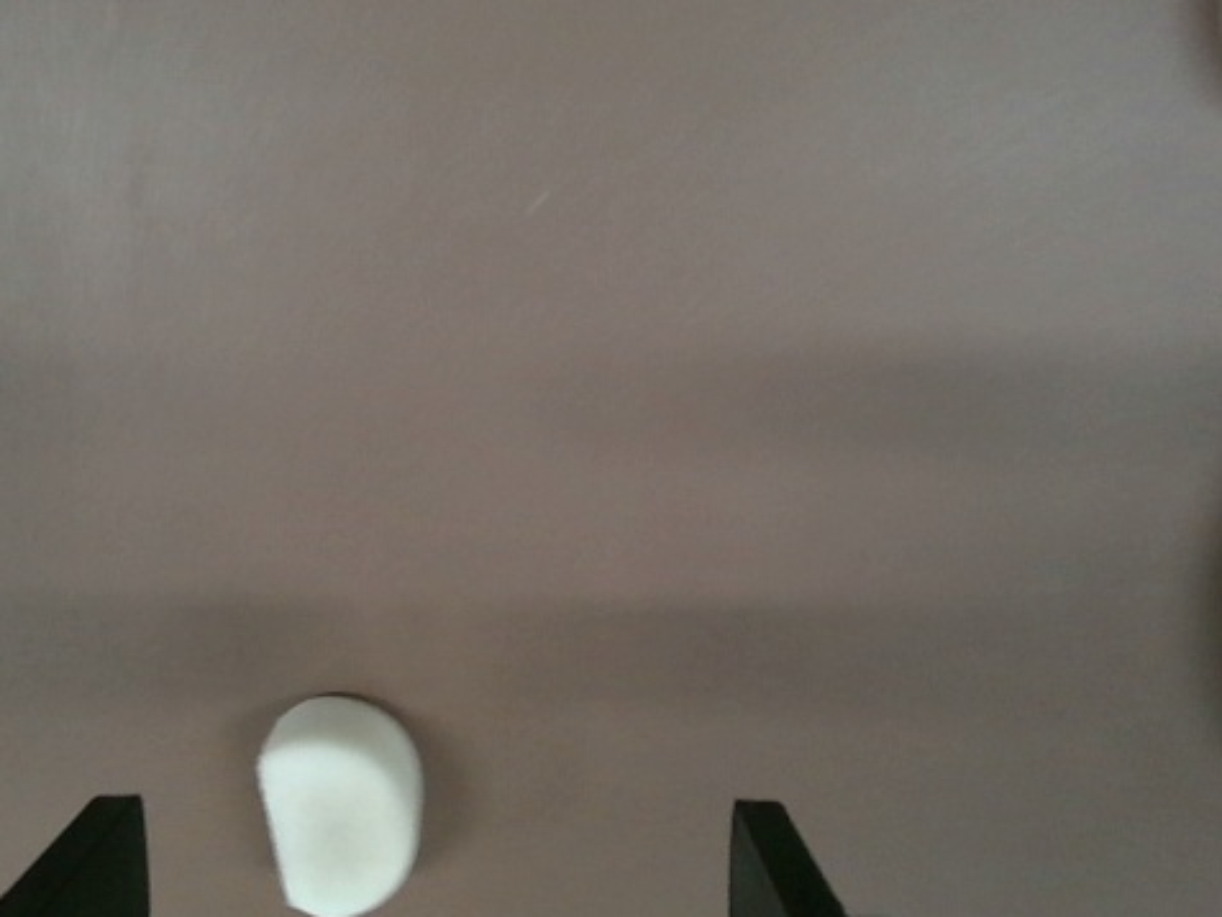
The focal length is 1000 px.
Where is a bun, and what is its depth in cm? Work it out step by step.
Position in the image: (347, 808)
Endpoints: (321, 695), (371, 909)
Size in pixels = sqrt((371 - 321)^2 + (909 - 695)^2) = 220 px
True size: about 6.8 cm
Depth = focal length * true size / size in pixels = 1000 * 6.8 / 220 = 30.9 cm
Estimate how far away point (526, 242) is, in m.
0.292
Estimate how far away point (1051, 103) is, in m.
0.281
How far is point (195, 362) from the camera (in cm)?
30.2
